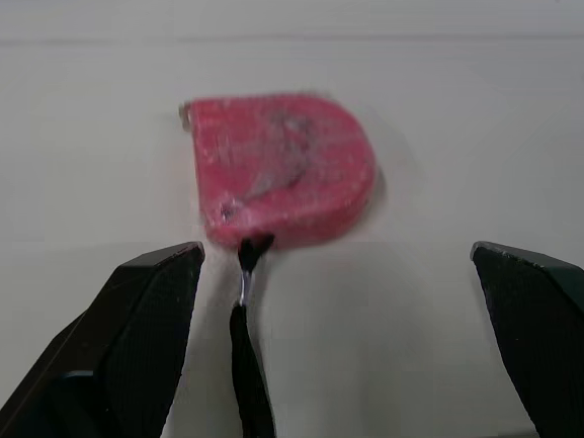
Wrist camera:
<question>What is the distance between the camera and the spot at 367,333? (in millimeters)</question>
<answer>Roughly 103 millimeters.</answer>
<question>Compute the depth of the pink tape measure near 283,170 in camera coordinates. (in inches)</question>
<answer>Somewhere near 4.7 inches.</answer>
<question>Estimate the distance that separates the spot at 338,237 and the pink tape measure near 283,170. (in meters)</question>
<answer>Looks like 0.027 meters.</answer>
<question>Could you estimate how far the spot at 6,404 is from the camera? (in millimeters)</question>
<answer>Looks like 56 millimeters.</answer>
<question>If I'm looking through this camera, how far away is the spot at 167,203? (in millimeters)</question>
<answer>Maybe 129 millimeters.</answer>
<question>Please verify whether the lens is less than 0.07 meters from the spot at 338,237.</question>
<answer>No</answer>
